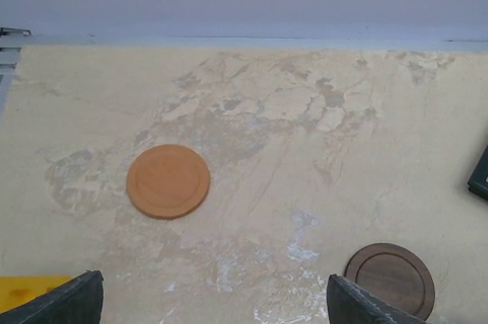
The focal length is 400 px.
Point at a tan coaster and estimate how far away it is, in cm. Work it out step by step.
Position in the image: (169, 179)
Edge pixels: (127, 181), (209, 181)
Span in pixels = 209 - 127 = 82 px
Real span ≈ 8.9 cm
Distance from the camera = focal length · real span / span in pixels = 400 · 8.9 / 82 = 43.4 cm
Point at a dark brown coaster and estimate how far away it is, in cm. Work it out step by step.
Position in the image: (386, 269)
Edge pixels: (357, 253), (435, 298)
Span in pixels = √((435 - 357)² + (298 - 253)²) = 90 px
Real span ≈ 8.5 cm
Distance from the camera = focal length · real span / span in pixels = 400 · 8.5 / 90 = 37.8 cm
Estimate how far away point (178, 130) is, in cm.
46.3
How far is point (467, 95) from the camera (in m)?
0.49
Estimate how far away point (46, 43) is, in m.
0.53
